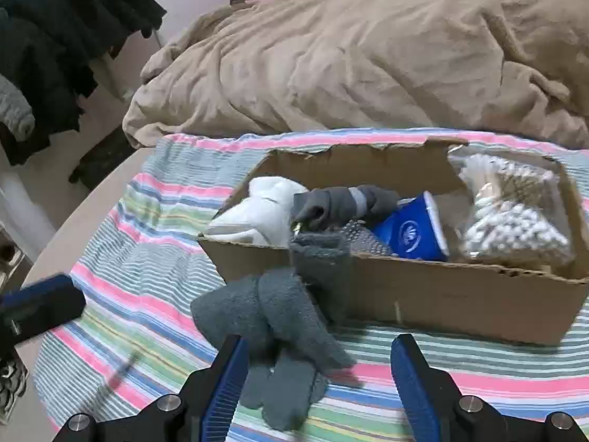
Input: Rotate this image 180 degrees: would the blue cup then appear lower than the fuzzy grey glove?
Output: yes
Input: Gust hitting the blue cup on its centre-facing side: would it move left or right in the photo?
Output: right
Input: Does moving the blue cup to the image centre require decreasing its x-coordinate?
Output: yes
